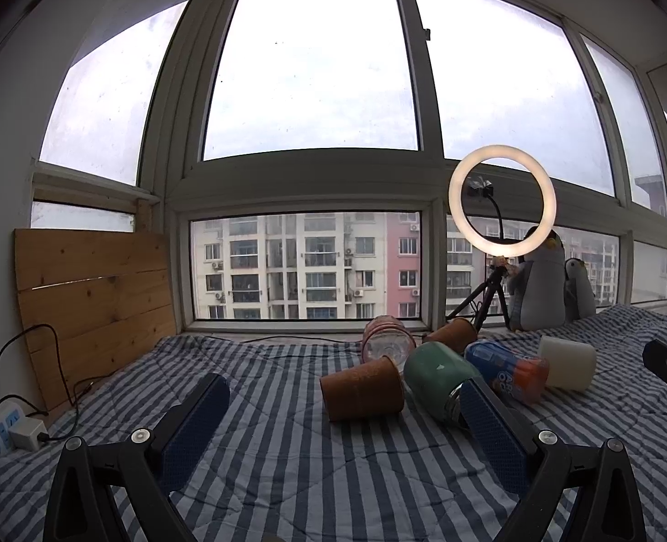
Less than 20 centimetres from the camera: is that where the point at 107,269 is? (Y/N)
N
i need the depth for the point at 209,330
approximately 69.5 centimetres
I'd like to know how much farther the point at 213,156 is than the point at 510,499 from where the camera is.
approximately 54.8 centimetres
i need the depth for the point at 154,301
approximately 58.1 centimetres
